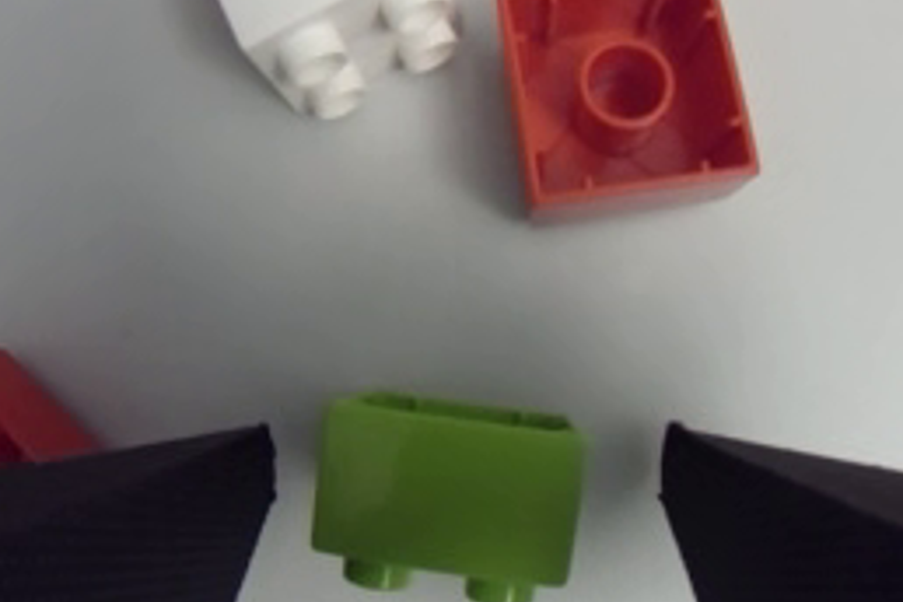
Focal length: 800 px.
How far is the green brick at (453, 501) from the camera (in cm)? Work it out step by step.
Real span ≈ 3.1 cm
Opposite edges: (316, 482), (576, 518)
Span in the image = √((576 − 316)² + (518 − 482)²) = 262 px
Distance = focal length × real span ÷ span in the image = 800 × 3.1 ÷ 262 = 9.5 cm
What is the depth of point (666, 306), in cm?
12.2
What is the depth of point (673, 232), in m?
0.124
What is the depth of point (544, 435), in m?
0.090
